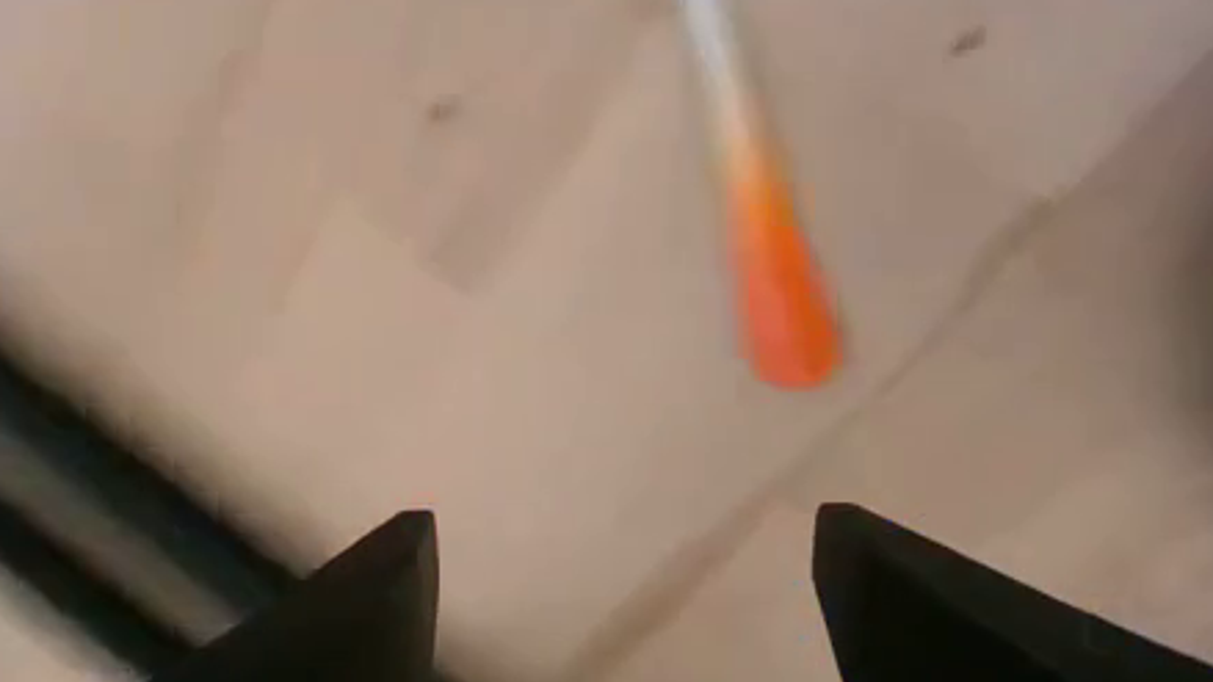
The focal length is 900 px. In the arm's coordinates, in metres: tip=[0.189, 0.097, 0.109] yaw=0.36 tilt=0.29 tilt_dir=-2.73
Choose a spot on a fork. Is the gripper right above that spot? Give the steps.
Fork: pixel (741, 202)
Going straight down, the gripper lands at: (725, 278)
Error right in the picture ≈ 0.003 m
Error up in the picture ≈ 0.019 m
Picture right, in the arm's axes = (cos(yaw), sin(yaw)) = (cos(0.36), sin(0.36)) = (0.936, 0.352)
Picture up, in the arm's axes = (-sin(yaw), cos(yaw)) = (-0.352, 0.936)
Move = error right * picture right + error up * picture up = 0.003 * (0.936, 0.352) + 0.019 * (-0.352, 0.936) = (-0.004, 0.019) m
Target = tip + move = (0.189, 0.097) + (-0.004, 0.019) = (0.185, 0.116) m
Length of the move = sqrt((-0.004)^2 + 0.019^2) = 0.019 m
Lined up (within 0.02 m)? 0.019 < 0.02, so yes
